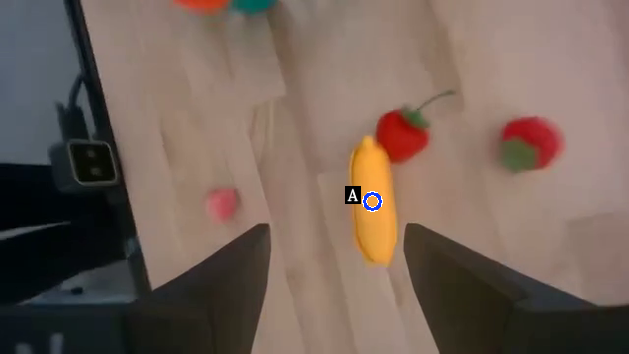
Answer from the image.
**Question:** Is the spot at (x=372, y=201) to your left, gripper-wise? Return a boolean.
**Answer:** False

